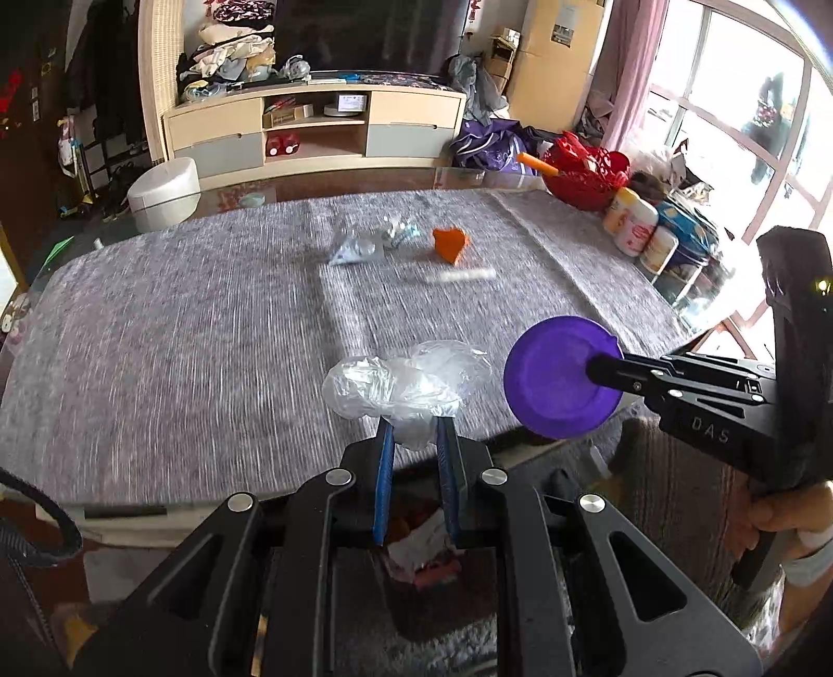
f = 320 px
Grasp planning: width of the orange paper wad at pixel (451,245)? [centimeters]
roughly 4.1 cm
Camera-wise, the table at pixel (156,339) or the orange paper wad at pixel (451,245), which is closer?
the table
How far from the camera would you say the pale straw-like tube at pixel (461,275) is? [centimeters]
roughly 36.0 cm
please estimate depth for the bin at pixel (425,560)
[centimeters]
roughly 43.2 cm
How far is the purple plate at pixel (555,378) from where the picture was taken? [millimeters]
roughly 180 mm
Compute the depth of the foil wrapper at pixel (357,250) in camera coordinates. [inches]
roughly 13.4 in
